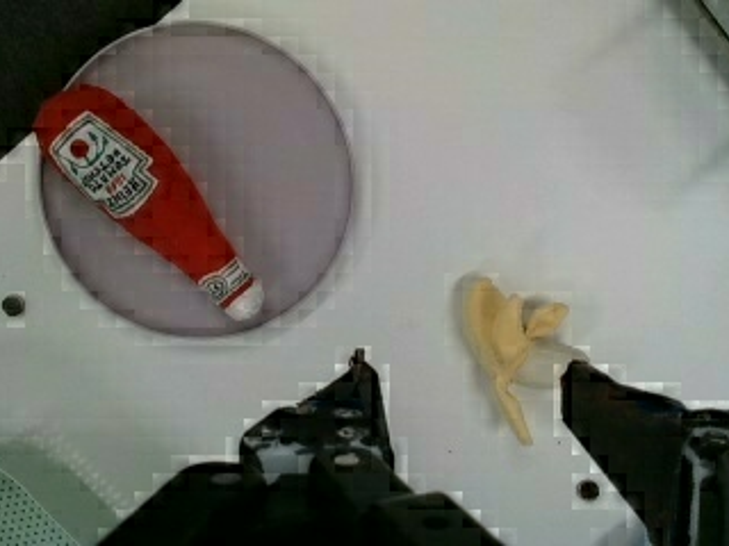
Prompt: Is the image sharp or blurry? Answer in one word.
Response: Blurry

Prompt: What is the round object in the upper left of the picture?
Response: A greyish-purple plate

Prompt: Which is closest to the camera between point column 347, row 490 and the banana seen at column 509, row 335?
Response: point column 347, row 490

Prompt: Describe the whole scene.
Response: A red toy ketchup bottle lies across a round greyish-purple plate on a white surface. To the right is a pale yellow object that looks like a peeled banana. Two black gripper fingers reach in from the bottom of the picture.

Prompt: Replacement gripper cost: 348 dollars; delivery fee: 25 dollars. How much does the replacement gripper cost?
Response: 348 dollars

